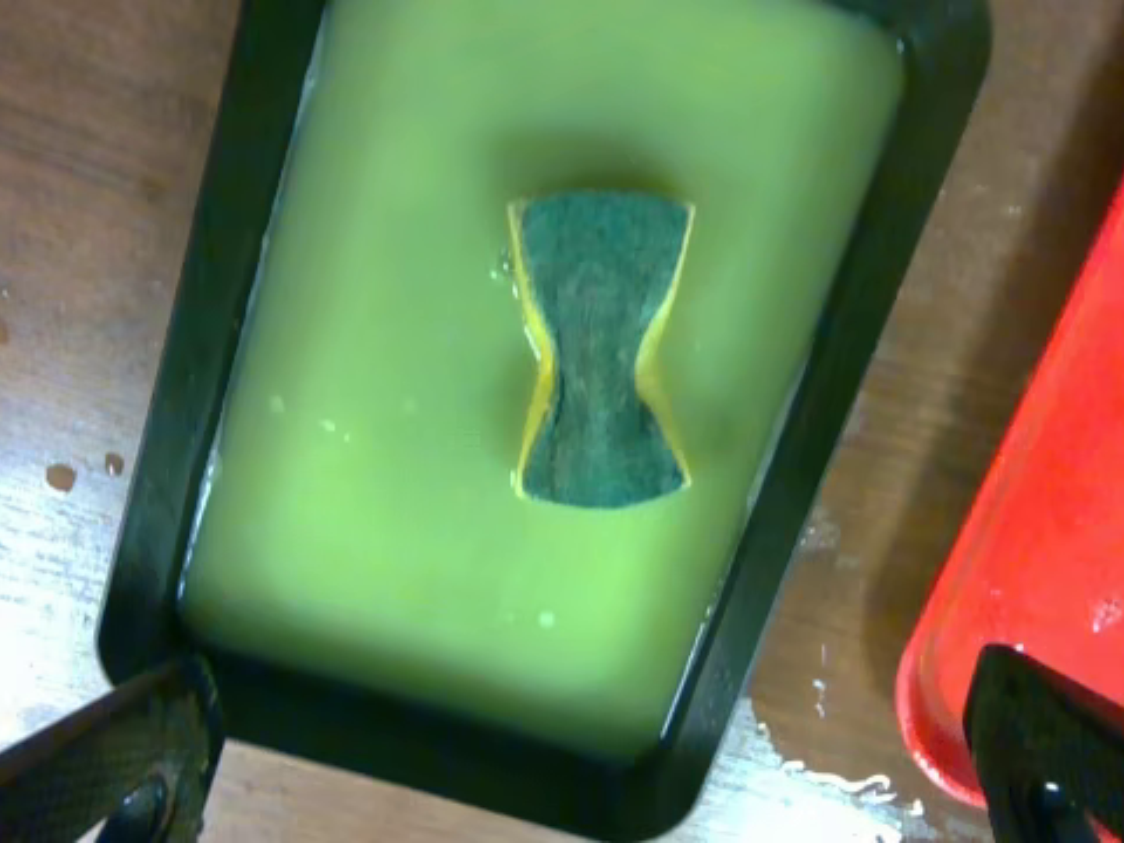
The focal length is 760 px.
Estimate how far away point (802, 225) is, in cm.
24.0
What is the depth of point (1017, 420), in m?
0.243
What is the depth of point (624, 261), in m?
0.216
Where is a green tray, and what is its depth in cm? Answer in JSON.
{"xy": [387, 469], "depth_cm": 24.8}
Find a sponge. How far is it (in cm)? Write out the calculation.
Location: (598, 347)
Opposite edges: (600, 190), (600, 506)
Size in pixels = 506 − 190 = 316 px
Real size ≈ 9.2 cm
Depth = focal length × real size / size in pixels = 760 × 9.2 / 316 = 22.1 cm
